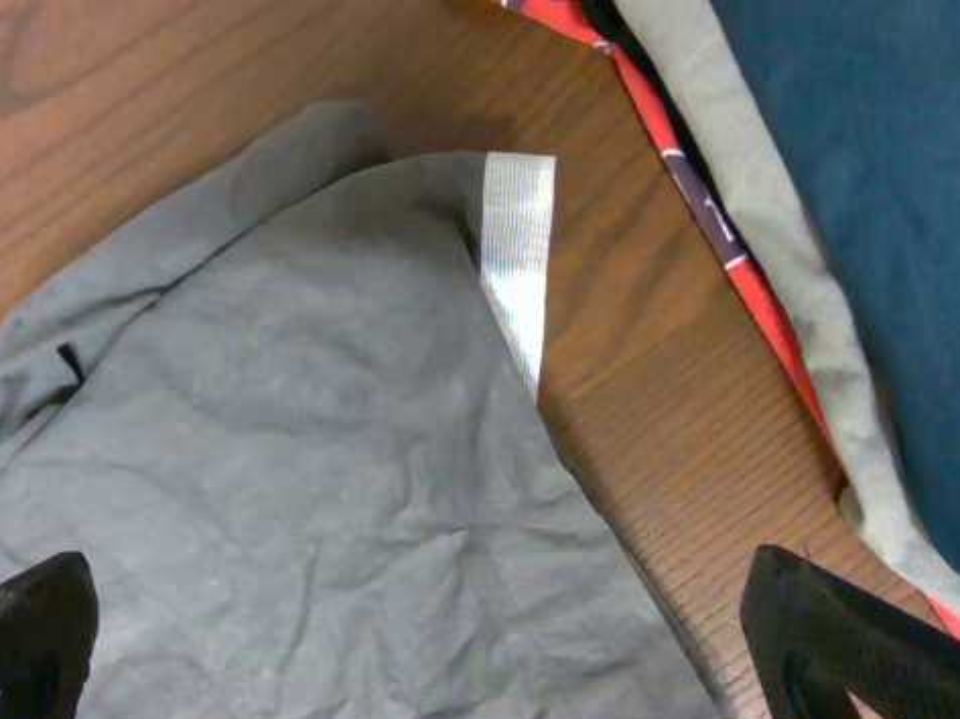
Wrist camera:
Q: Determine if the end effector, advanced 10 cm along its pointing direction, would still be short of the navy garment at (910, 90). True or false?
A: true
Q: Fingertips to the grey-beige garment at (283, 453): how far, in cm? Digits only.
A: 16.7
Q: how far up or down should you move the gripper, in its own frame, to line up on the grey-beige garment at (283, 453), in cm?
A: 6.6 down
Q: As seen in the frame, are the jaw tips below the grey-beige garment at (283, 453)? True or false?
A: true
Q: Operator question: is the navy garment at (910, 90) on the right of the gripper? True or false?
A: true
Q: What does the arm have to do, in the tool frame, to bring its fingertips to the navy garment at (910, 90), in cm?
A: 14.4 right; 6.4 up; 13.5 forward
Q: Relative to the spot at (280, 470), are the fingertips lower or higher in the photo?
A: lower
